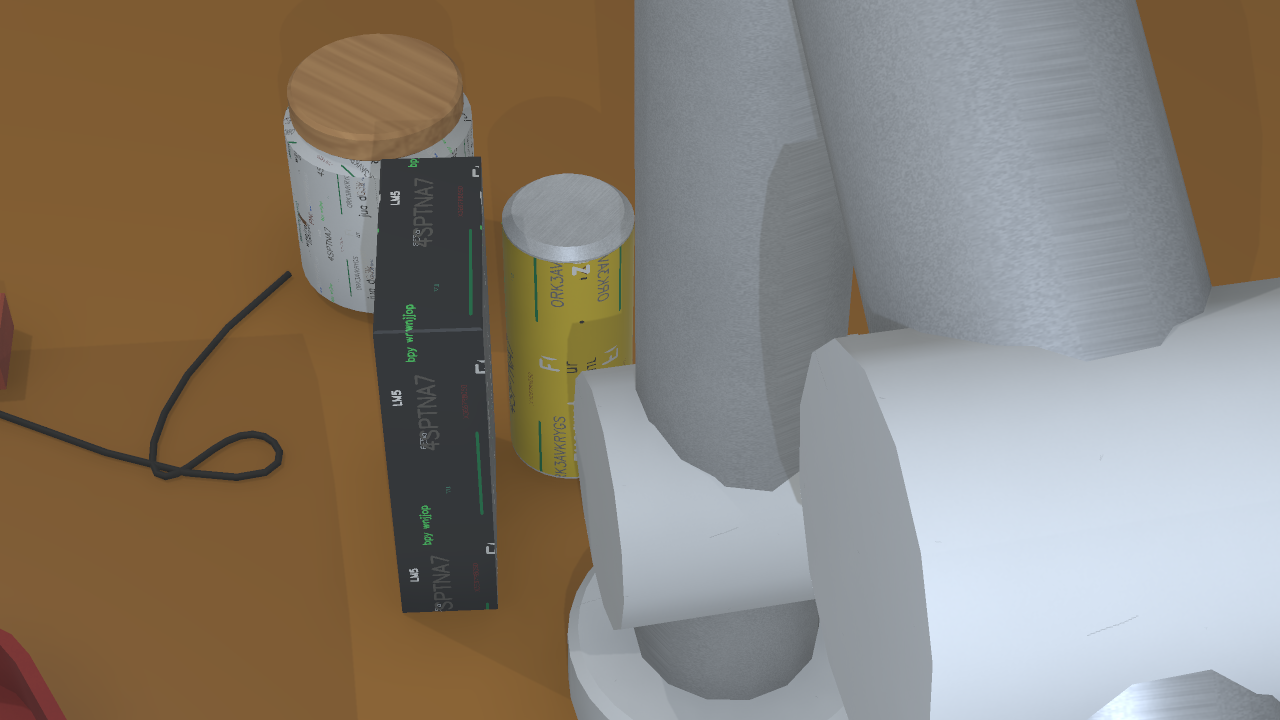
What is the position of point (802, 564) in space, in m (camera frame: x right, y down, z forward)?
(0.056, 0.070, 0.704)

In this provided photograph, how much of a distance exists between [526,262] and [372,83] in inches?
6.18

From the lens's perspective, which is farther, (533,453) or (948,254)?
(533,453)

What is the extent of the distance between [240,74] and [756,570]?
0.52 meters

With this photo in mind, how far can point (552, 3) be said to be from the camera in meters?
1.15

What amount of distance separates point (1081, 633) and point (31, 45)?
0.87 m

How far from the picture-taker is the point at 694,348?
0.66m

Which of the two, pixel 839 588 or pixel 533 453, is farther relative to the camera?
pixel 533 453

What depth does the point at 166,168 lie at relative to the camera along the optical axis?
3.423 ft

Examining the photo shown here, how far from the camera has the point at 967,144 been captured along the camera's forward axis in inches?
16.22

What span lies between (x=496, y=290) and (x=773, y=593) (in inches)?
12.31

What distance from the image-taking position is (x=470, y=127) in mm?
930

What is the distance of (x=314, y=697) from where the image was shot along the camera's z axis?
2.663 feet

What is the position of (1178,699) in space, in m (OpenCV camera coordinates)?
(0.103, 0.065, 0.392)

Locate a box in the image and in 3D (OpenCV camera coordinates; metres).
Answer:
(437, 381), at (-0.074, 0.008, 0.749)

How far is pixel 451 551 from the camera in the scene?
81.6 cm

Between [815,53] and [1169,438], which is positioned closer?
[1169,438]

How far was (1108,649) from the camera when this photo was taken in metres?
0.39
